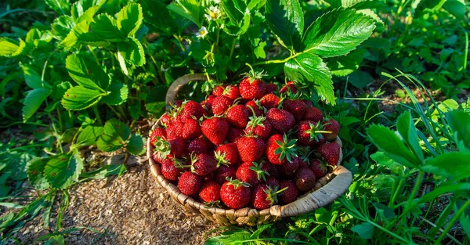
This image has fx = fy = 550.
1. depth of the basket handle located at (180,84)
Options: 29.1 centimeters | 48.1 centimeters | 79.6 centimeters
79.6 centimeters
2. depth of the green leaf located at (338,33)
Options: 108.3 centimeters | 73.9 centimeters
73.9 centimeters
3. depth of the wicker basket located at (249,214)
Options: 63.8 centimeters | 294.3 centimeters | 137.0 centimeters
63.8 centimeters
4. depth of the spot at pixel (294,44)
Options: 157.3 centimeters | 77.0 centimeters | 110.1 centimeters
77.0 centimeters
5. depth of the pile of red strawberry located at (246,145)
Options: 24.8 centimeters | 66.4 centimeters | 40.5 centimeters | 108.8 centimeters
66.4 centimeters
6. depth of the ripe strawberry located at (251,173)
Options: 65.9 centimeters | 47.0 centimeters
65.9 centimeters
